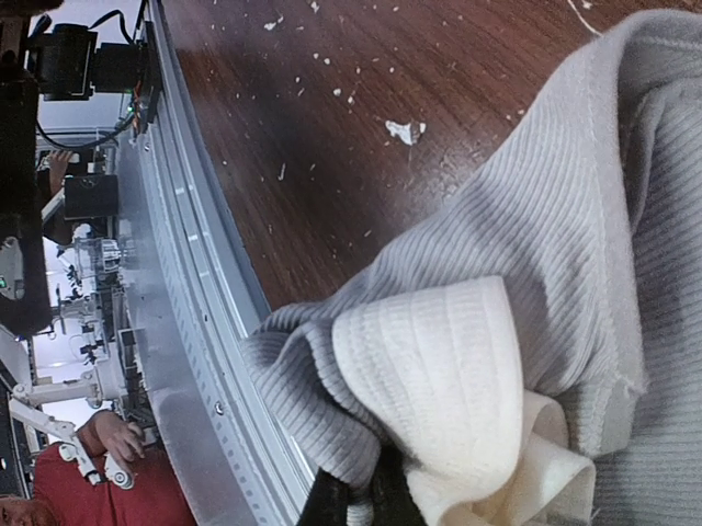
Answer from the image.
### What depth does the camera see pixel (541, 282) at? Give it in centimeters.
6.5 cm

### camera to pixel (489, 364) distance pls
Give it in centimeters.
6.1 cm

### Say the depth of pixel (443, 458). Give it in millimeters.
67 mm

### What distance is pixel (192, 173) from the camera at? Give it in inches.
9.6 in

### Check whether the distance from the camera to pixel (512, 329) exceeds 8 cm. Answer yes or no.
No

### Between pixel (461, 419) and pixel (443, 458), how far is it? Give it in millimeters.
11 mm

